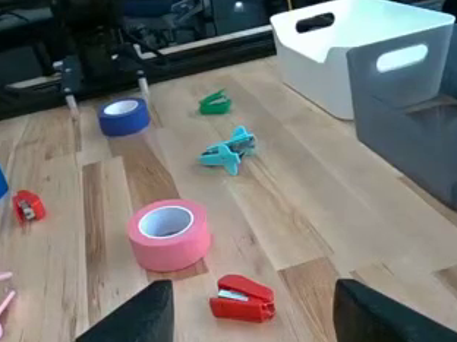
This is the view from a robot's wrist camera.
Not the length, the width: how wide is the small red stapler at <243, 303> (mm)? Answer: 34 mm
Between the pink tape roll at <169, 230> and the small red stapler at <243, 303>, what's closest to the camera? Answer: the small red stapler
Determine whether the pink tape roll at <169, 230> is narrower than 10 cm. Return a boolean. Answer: true
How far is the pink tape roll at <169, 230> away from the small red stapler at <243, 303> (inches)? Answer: 4.1 in
